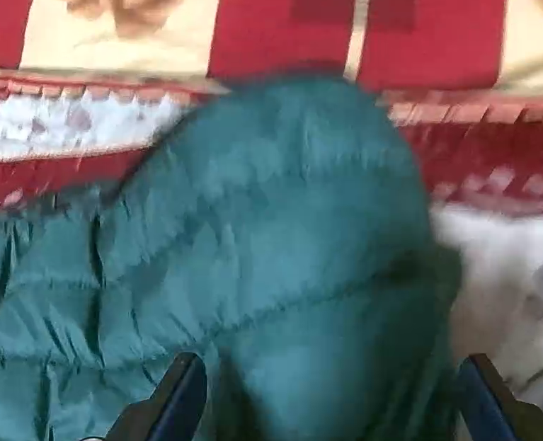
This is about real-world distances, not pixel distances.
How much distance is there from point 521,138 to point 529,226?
4.07 inches

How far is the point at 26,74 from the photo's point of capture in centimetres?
47.3

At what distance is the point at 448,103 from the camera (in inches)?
14.78

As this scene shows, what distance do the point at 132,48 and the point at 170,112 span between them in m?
0.085

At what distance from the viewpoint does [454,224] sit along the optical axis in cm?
30.6

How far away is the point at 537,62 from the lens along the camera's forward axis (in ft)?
1.070

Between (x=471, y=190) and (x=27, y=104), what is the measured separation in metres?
0.528

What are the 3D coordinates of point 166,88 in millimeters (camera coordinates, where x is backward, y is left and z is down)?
(-443, 114, -140)

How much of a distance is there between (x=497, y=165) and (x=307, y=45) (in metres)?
0.208

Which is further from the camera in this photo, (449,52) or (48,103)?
(48,103)

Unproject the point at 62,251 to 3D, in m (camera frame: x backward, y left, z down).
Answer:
(-0.221, 0.116, 0.015)

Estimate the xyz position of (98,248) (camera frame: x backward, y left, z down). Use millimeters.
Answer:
(-224, 94, 14)

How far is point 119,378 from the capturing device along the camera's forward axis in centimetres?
17.5

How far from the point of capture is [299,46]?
392mm

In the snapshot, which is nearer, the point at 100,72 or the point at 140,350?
the point at 140,350

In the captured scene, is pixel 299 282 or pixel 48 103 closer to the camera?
pixel 299 282

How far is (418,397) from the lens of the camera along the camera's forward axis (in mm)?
133

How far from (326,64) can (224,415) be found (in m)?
0.335

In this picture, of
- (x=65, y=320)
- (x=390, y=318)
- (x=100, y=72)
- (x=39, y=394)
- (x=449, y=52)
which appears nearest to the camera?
(x=390, y=318)

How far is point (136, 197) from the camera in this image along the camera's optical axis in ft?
0.733

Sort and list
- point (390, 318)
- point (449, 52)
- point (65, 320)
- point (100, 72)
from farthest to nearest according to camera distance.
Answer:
point (100, 72) > point (449, 52) > point (65, 320) > point (390, 318)

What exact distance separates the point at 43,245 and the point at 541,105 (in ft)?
1.343

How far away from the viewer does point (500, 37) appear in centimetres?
33.4
